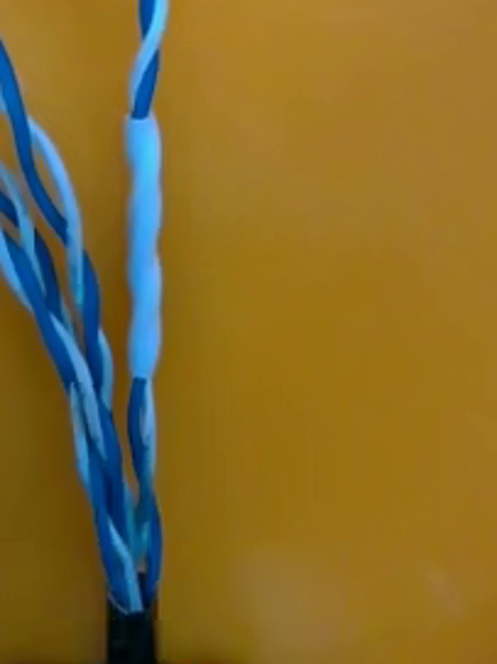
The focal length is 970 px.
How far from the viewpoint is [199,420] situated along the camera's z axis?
90 millimetres

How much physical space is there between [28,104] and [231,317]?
0.026m

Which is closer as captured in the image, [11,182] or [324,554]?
[11,182]

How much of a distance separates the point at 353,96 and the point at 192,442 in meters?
0.035

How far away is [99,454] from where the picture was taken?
3.43 inches

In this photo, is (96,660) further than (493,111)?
Yes

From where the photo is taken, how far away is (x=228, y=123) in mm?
78

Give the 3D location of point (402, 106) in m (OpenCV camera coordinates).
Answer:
(0.013, -0.019, 0.080)

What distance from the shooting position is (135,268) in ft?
0.264

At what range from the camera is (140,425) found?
8.7 centimetres

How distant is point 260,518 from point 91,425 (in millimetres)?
21

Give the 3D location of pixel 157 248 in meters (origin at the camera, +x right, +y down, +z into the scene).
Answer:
(-0.008, -0.007, 0.082)

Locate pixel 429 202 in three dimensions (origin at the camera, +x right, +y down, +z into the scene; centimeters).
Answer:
(1.5, -1.1, 8.4)

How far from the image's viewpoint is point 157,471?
0.092m

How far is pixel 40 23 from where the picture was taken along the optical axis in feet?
0.235

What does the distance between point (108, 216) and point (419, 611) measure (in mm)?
54

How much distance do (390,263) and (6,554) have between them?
4.6 centimetres

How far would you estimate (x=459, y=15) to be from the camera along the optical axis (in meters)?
0.077

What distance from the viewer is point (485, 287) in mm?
89
